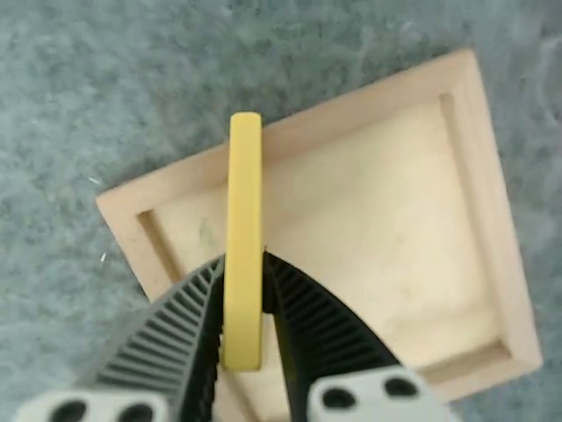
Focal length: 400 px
Operator: farther from camera: the spot at pixel (435, 316) or the square wooden tray at (369, 100)?
Robot: the spot at pixel (435, 316)
Operator: farther from camera: the spot at pixel (110, 251) or the spot at pixel (31, 59)?
Robot: the spot at pixel (110, 251)
Operator: farther from camera: the spot at pixel (127, 361) or the spot at pixel (438, 386)?
Robot: the spot at pixel (438, 386)
Operator: How far is the spot at pixel (30, 112) from where the picture was taken, in cm? A rough figure will do. Don't use digits.
Robot: eleven centimetres
Operator: Give an estimate of the distance between the spot at pixel (438, 386) and the square wooden tray at (369, 100). (in cm) A rough figure will do. Don't use digits.
Robot: ten centimetres
Operator: How far from the camera would you say the spot at pixel (232, 27) is, in cm? A rough figure will do. Don't use digits.
Robot: ten centimetres
Operator: how far the spot at pixel (232, 27) from the spot at pixel (127, 361)
(in cm) A rough figure will do. Don't use digits.
Robot: eight centimetres
